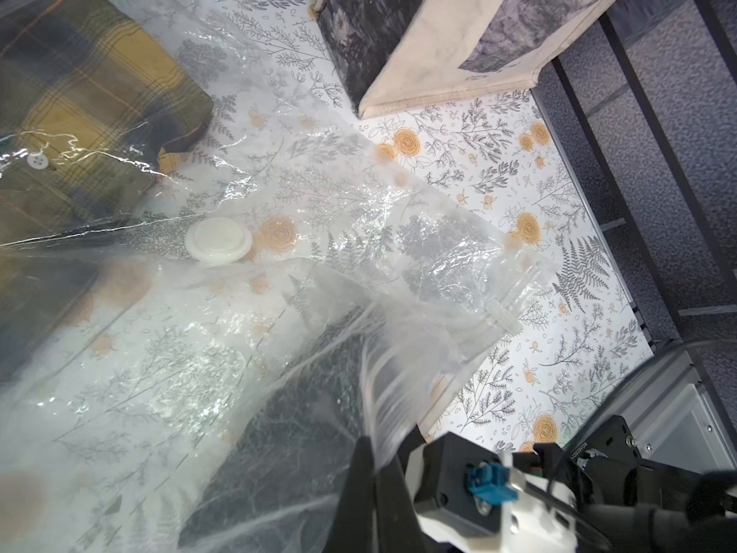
How much farther the spot at pixel x=620, y=392 is than the spot at pixel x=17, y=38 from the camera: 8 inches.
Looking through the camera, the spot at pixel x=526, y=413 is about 16 inches away.
The distance from the camera to the spot at pixel x=449, y=428 comes out to 14 inches.
Measured in 3D, the distance from the spot at pixel x=20, y=196 to the spot at pixel x=449, y=428 is 17 inches.
The estimated depth of the spot at pixel x=206, y=448 from the camera is 11 inches.
The estimated distance from the spot at pixel x=620, y=392 to the spot at pixel x=252, y=356 is 20 inches.
